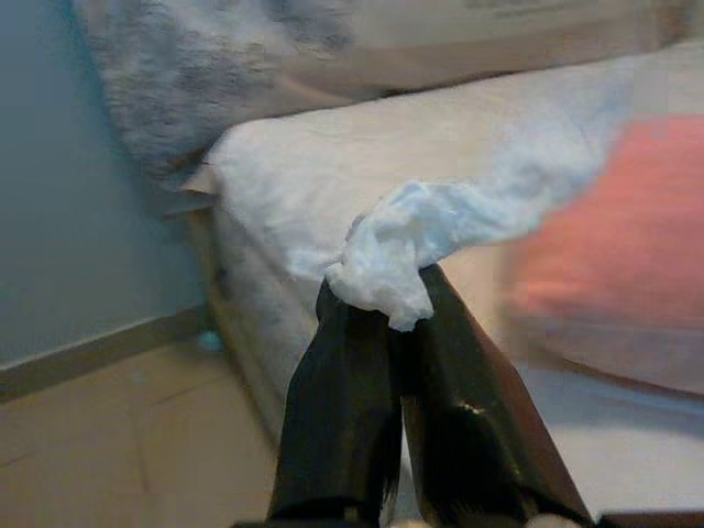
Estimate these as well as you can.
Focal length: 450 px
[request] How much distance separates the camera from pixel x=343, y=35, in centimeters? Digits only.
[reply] 68.9
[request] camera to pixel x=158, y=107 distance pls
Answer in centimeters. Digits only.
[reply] 62.6
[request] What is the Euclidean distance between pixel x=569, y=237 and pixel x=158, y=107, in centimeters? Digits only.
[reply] 57.6
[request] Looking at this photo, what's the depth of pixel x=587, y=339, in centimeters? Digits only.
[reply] 24.4
